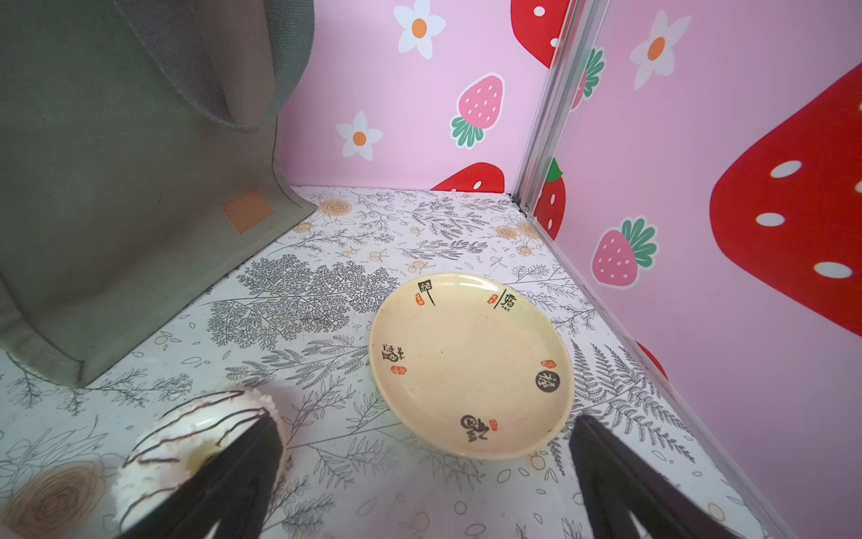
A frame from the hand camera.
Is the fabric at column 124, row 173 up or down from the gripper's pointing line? up
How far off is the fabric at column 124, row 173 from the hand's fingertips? 24.3 centimetres
